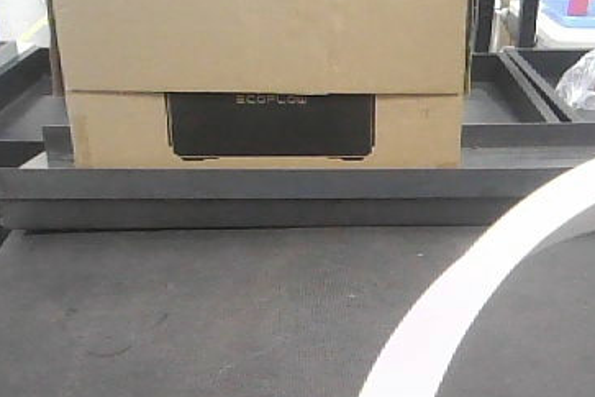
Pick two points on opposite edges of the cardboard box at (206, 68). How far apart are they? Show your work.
Actual span ≈ 46.5 cm
Endpoints: (61, 68), (467, 68)
Span in pixels = 467 - 61 = 406 px
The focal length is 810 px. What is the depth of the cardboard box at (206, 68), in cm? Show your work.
Distance = focal length × actual span / span in pixels = 810 × 46.5 / 406 = 92.8 cm
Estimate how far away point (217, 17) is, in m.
0.907
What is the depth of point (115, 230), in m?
0.959
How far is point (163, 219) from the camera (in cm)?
95.9
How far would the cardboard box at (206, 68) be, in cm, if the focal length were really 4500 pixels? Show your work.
Distance = focal length × actual span / span in pixels = 4500 × 46.5 / 406 = 515.4 cm
